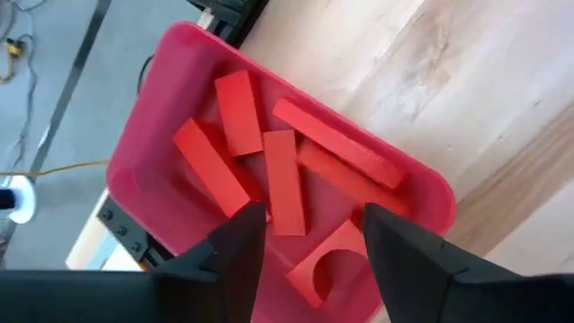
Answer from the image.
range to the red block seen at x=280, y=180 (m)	0.202
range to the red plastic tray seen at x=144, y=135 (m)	0.198
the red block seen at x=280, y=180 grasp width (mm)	22
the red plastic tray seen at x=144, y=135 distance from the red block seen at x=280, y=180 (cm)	9.8
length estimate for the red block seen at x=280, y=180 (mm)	72
